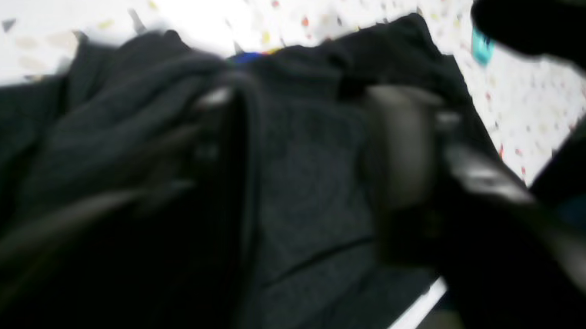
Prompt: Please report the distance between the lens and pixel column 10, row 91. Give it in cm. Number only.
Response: 20.1

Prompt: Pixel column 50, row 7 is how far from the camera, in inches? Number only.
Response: 8.9

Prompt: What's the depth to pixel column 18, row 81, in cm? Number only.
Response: 20.7

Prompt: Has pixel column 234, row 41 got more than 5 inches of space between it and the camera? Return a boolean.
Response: True

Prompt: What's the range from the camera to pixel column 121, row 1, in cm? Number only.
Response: 24.5

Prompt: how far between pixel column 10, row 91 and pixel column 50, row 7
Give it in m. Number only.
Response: 0.055

